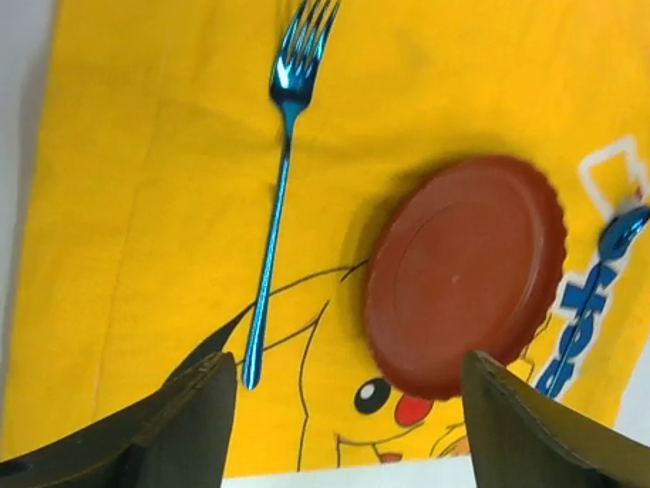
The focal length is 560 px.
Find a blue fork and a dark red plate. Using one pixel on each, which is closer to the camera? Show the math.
Blue fork: at (293, 81), depth ≈ 27.8 cm
Dark red plate: at (464, 275), depth ≈ 38.7 cm
Depths: 27.8 < 38.7
Closer to the camera: blue fork
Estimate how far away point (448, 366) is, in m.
0.407
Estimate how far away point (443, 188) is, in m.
0.346
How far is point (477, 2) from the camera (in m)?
0.316
